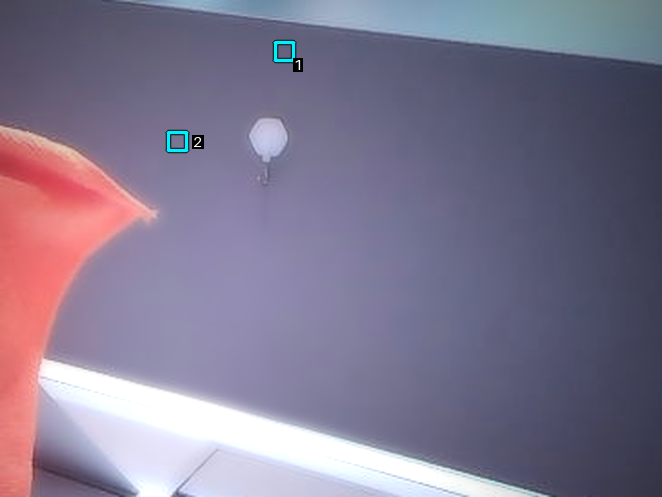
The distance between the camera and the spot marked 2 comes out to 0.665 m.
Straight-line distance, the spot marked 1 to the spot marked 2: 0.115 m.
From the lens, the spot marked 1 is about 0.634 m away.
